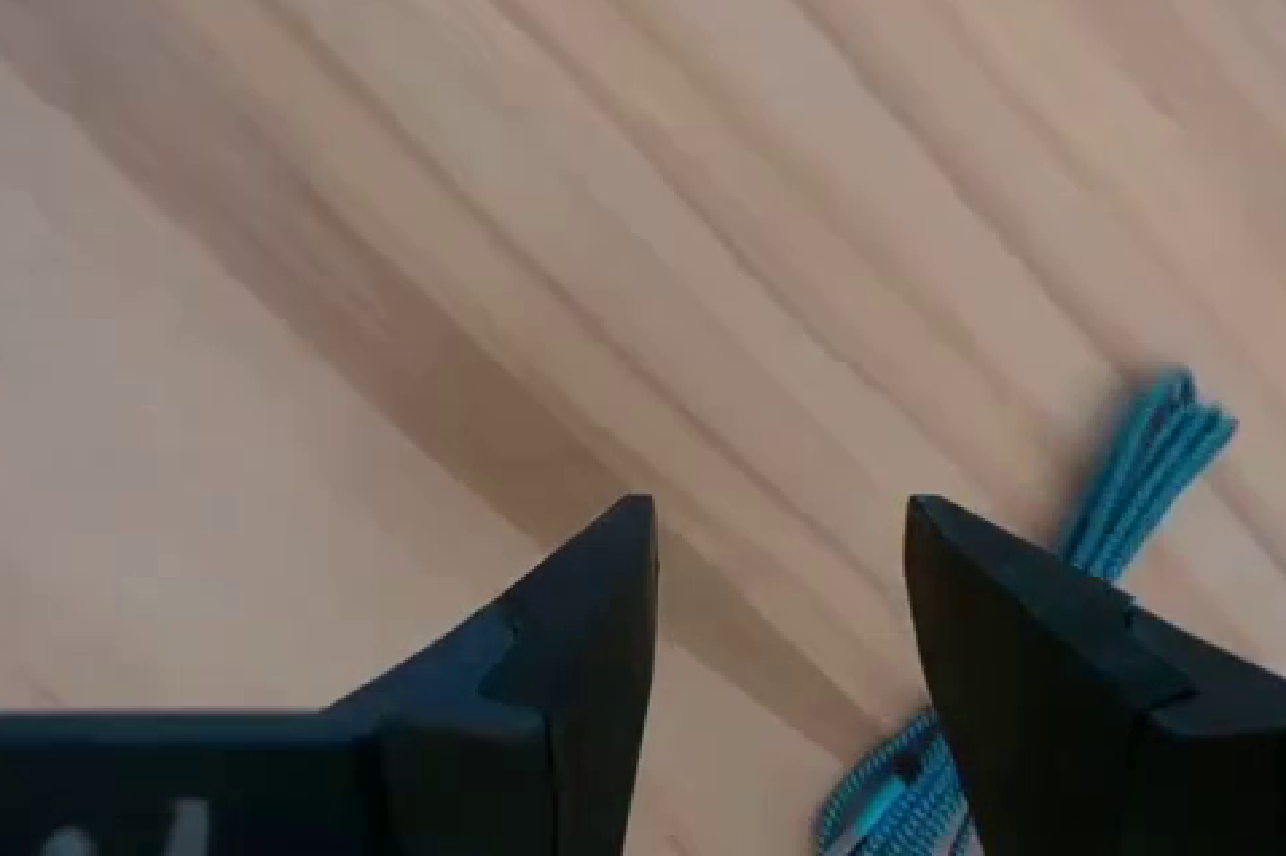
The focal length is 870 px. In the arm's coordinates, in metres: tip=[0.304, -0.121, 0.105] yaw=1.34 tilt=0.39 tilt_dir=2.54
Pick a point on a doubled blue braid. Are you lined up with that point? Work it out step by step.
Doubled blue braid: at (892, 811)
Where the gripper would land: (686, 449)
Offset right in the picture ≈ 0.059 m
Offset up in the picture ≈ -0.101 m
Picture right, in the arm's axes = (cos(yaw), sin(yaw)) = (cos(1.34), sin(1.34)) = (0.229, 0.973)
Picture up, in the arm's axes = (-sin(yaw), cos(yaw)) = (-0.973, 0.229)
Move = offset right × picture right + offset up × picture up = 0.059 × (0.229, 0.973) + (-0.101) × (-0.973, 0.229) = (0.112, 0.034) m
Target = tip + move = (0.304, -0.121) + (0.112, 0.034) = (0.416, -0.087) m
Length of the move = √(0.112² + 0.034²) = 0.117 m
Lined up (within 0.02 m)? 0.117 ≥ 0.02, so no
